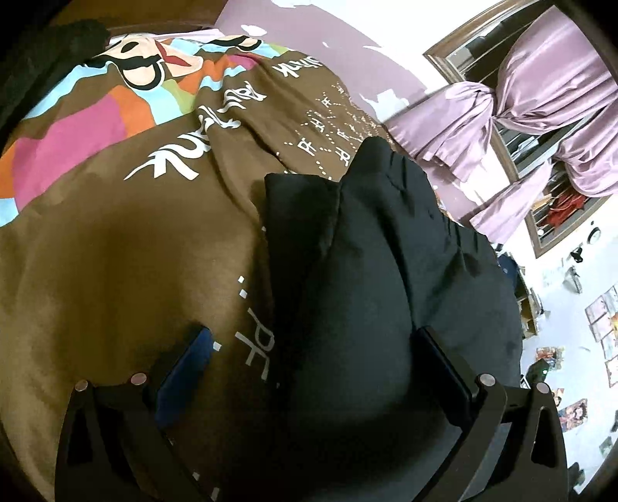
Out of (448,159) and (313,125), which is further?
(448,159)

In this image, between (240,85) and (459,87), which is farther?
(459,87)

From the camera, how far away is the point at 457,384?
0.212 feet

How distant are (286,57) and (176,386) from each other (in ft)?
2.71

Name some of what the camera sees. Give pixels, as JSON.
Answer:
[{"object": "bunched garment", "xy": [367, 278]}, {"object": "brown patterned bedspread", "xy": [128, 239]}]

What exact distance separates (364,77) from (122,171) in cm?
102.9

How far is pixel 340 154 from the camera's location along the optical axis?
0.35 m

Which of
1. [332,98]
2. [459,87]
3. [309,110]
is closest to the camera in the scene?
[309,110]

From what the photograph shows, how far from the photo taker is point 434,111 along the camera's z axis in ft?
2.57

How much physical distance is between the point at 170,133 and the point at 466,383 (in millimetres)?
337

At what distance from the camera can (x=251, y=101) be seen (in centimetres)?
34.0

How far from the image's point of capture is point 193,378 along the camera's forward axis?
84mm

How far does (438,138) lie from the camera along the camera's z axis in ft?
2.69

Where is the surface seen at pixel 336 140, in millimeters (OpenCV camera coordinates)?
(46, -212, 379)

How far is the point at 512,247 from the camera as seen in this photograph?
1260 millimetres

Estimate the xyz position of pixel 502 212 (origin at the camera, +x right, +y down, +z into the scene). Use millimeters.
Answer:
(1130, -284, 1029)

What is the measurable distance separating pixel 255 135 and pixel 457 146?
1.01 m

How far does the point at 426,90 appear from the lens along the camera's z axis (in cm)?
75.6
